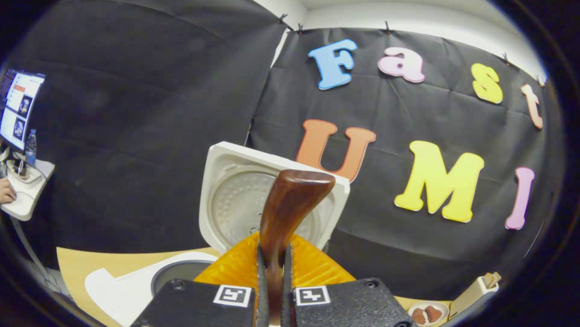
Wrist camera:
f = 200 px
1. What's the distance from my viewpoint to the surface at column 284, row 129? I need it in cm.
Along the camera's viewing axis, the surface at column 284, row 129 is 85.3 cm out.
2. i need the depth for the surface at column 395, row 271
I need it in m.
The surface at column 395, row 271 is at a depth of 0.560 m.
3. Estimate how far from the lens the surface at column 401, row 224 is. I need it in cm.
From the viewpoint of this photo, the surface at column 401, row 224 is 61.6 cm away.
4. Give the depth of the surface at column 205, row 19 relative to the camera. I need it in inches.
The surface at column 205, row 19 is at a depth of 27.9 in.
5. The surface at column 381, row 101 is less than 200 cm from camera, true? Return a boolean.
True
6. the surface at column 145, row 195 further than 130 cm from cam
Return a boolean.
False
